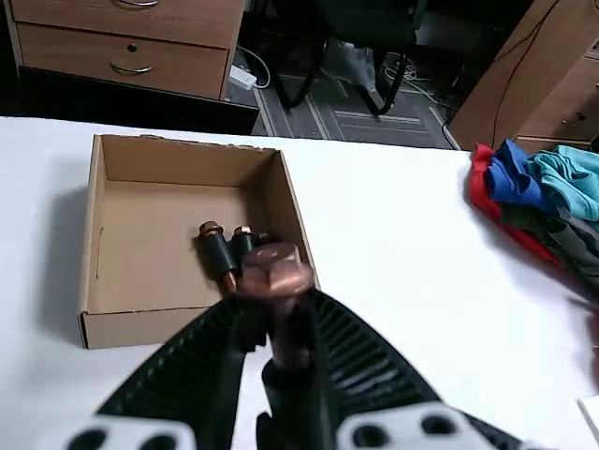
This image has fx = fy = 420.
Who is nearer to the camera, the bolt at (272,268) or point (233,32)? Reply in plain English. It looks like the bolt at (272,268) is nearer.
I want to know how far point (345,226) is from the camera. I need it in centimeters. Reply in plain English. Depth: 42.3 cm.
Measure point (345,226) to the bolt at (272,268), straight line. I need it in centimeters. Reply in plain English. 31.0 cm
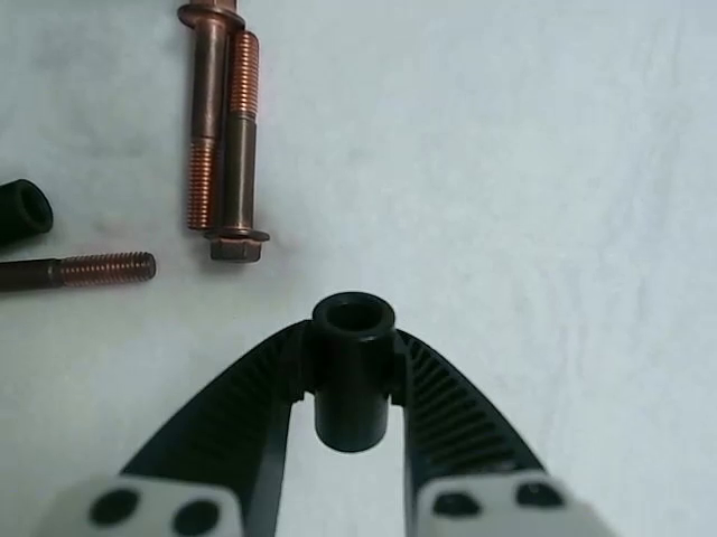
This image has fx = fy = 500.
Who is nearer to the camera, point (316,122) or the black sleeve at (353,375)? Reply in plain English. It looks like the black sleeve at (353,375) is nearer.
I want to know how far point (557,389) is from the camera. I need it in centimeters. Reply in plain English. Depth: 17.5 cm.
Measure the black sleeve at (353,375) to point (198,97), straight line. I need it in centimeters. Reply in plain English. 10.2 cm
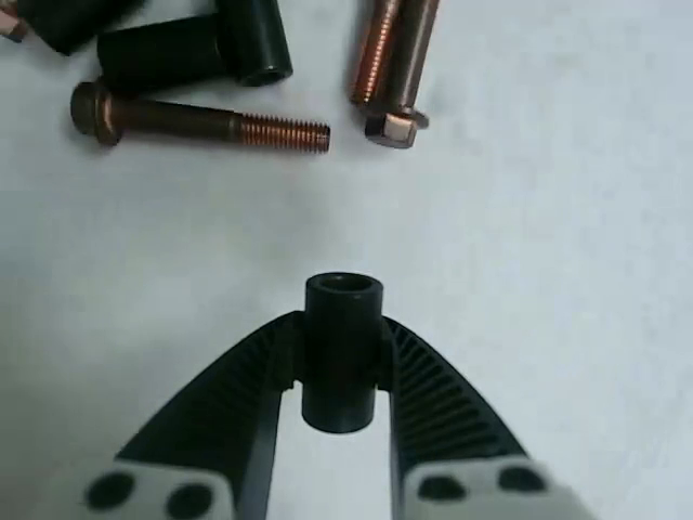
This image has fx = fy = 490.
Who is nearer to the camera, the black sleeve at (342,353) or the threaded bolt at (199,119)? Reply in plain English. It looks like the black sleeve is nearer.
I want to know how far point (167,246) is from the camera. I need it in centimeters. Reply in plain English. Depth: 16.0 cm.
Measure the black sleeve at (342,353) to the threaded bolt at (199,119), straight line. I need it in centimeters. Reply in plain English. 8.1 cm
